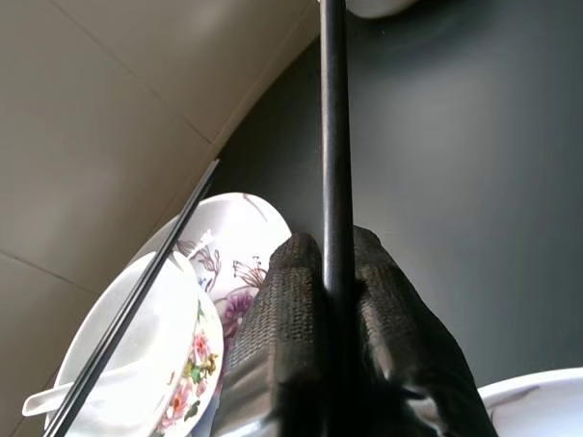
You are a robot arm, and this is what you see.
closer to viewer pixel (208, 342) vs the black chopstick at (332, 137):
The black chopstick at (332, 137)
3D dist pixel (42, 257) to the black chopstick at (332, 137):
36 centimeters
pixel (105, 20) z-depth:
34 centimeters
